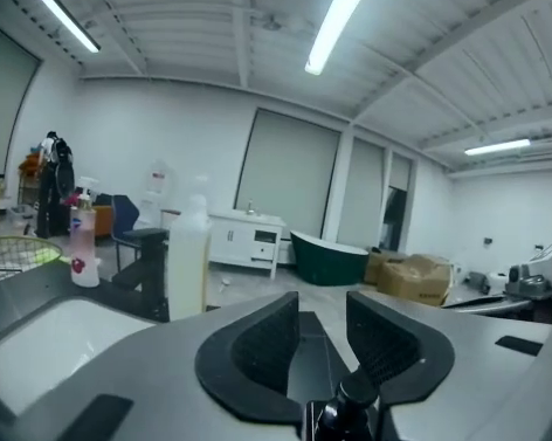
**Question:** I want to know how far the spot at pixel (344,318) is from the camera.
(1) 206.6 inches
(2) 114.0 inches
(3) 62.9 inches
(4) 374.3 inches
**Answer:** 3

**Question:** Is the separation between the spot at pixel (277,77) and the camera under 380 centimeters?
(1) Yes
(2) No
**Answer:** 1

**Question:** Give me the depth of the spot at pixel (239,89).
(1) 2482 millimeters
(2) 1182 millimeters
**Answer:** 1

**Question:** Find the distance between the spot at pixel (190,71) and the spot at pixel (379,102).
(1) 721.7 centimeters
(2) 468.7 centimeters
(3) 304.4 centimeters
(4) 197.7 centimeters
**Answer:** 3

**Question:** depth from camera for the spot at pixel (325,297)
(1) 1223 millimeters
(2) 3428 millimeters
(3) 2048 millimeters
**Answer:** 3

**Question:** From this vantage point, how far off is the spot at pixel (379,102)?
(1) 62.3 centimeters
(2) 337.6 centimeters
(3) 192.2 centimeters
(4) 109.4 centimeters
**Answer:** 3

